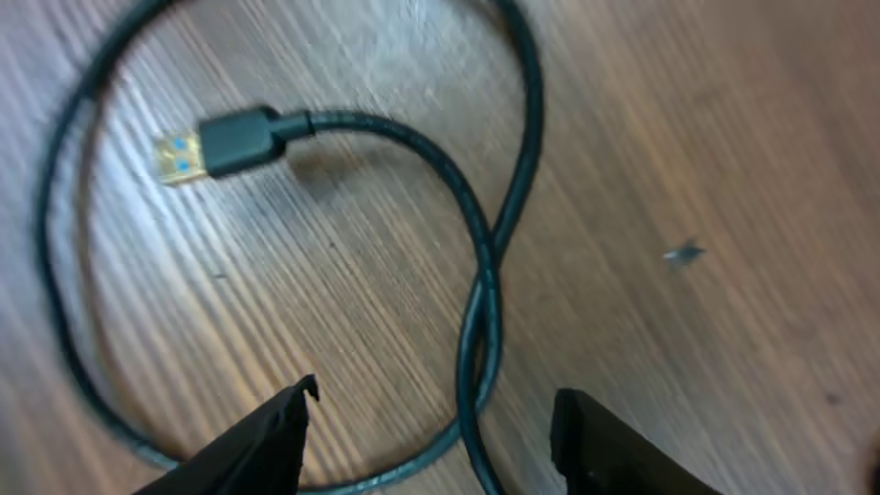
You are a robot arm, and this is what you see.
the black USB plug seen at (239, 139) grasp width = 0.014m
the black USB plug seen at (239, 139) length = 0.041m
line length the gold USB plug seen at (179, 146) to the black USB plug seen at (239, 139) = 0.017m
